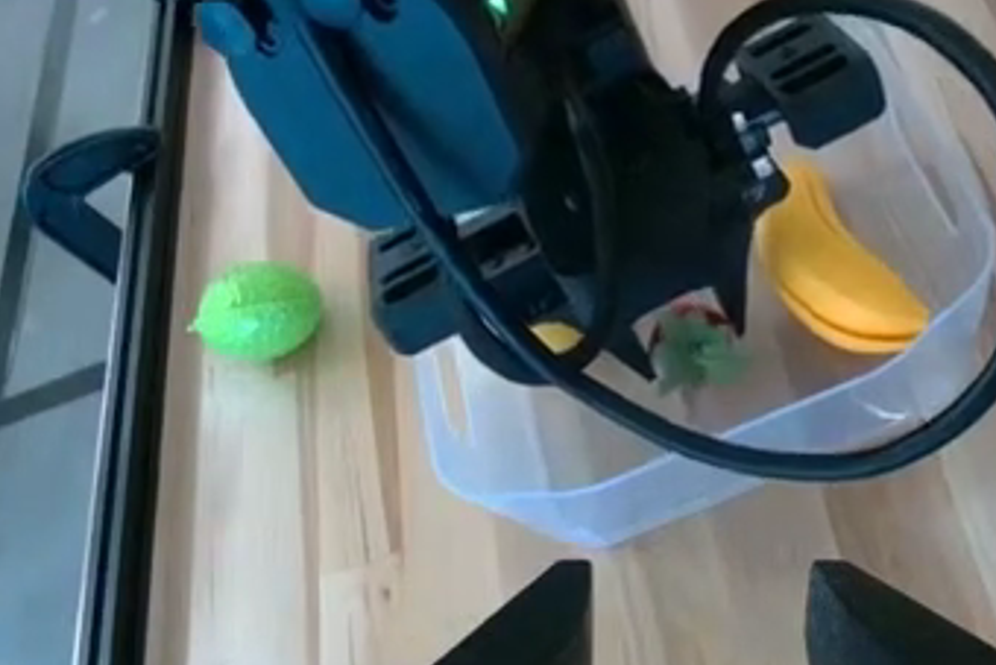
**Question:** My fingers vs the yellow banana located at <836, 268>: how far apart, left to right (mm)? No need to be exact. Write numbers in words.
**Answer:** Right sixty-four millimetres.

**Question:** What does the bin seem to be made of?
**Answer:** It seems to be made of translucent plastic.

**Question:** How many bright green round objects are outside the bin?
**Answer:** There is one bright green round object outside the bin.

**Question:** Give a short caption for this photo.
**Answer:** A robot arm reaches over a clear bin of toy-like produce on a wooden surface.

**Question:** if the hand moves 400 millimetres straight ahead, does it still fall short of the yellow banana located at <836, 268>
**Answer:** No.

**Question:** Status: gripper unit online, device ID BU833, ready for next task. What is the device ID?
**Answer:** The device ID is BU833.

